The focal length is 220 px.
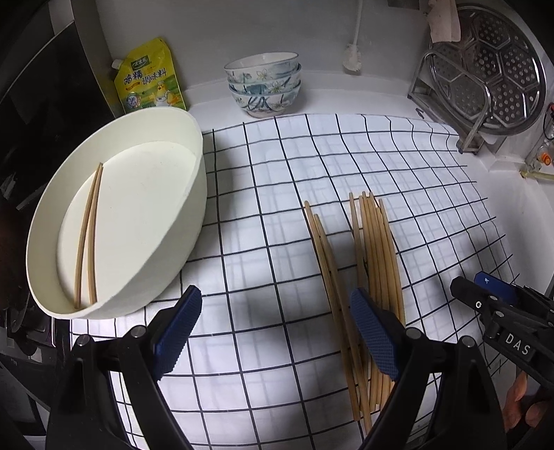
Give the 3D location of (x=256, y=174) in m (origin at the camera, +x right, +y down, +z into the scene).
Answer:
(-0.026, -0.064, 0.266)

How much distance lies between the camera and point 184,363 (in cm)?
15.9

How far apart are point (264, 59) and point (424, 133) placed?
315 millimetres

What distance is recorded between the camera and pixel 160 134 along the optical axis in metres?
0.267

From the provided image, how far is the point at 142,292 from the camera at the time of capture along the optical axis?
0.144 metres

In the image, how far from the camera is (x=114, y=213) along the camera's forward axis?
0.216 meters

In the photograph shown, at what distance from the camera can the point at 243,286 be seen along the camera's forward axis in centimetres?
19.8

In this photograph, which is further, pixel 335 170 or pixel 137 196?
pixel 335 170

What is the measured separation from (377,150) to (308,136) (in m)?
0.111

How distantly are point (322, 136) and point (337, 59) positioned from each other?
232mm

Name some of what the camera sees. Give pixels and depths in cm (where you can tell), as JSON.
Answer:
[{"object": "checked cloth", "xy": [276, 191], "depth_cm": 25.3}, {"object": "steel steamer rack", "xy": [487, 77]}, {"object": "white oval dish", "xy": [136, 219], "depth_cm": 21.1}, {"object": "yellow seasoning pouch", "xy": [149, 80], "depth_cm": 28.6}]

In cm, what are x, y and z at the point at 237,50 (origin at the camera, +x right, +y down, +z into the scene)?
(-7.3, -33.0, 30.3)

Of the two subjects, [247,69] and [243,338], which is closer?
[243,338]

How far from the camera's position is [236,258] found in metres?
0.213

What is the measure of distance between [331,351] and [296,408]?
6.5 cm

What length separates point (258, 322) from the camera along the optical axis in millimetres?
182

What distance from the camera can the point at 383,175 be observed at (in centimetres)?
26.9

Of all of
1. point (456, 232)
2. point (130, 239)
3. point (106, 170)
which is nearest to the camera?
point (130, 239)
